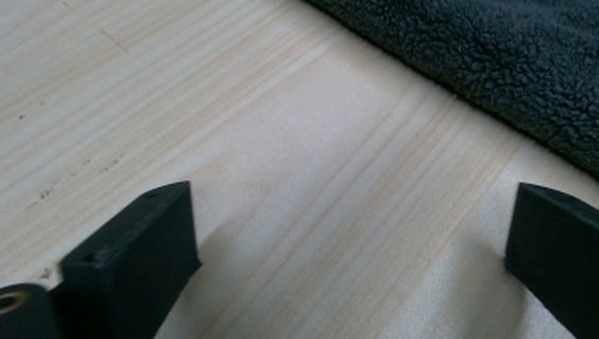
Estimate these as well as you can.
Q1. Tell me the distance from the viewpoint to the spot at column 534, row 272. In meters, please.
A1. About 0.077m

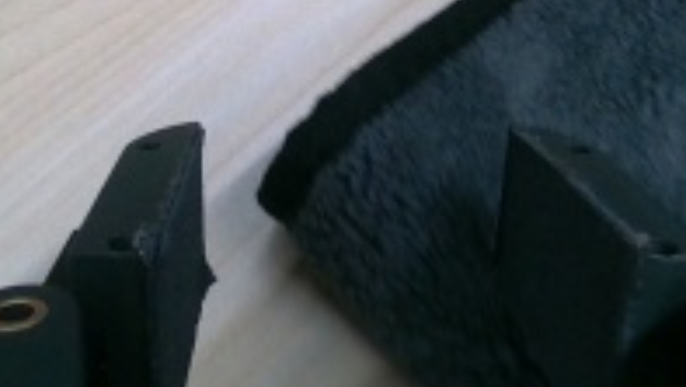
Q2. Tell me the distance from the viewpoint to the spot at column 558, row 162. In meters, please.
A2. About 0.091m

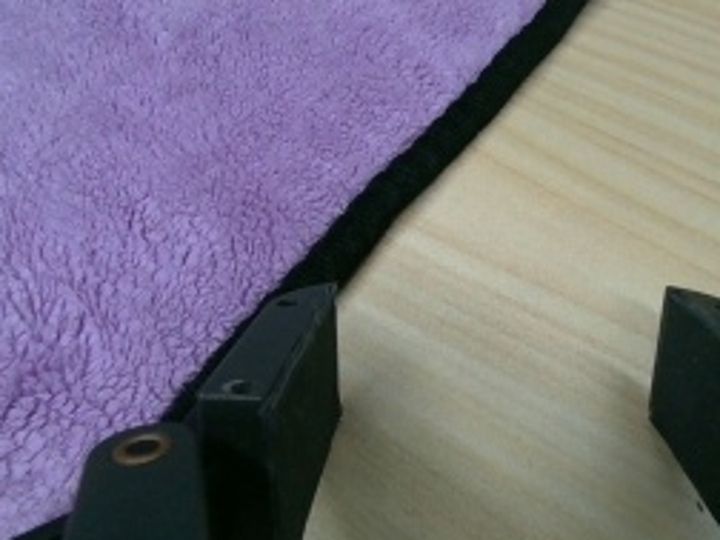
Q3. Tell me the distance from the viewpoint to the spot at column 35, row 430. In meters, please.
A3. About 0.113m

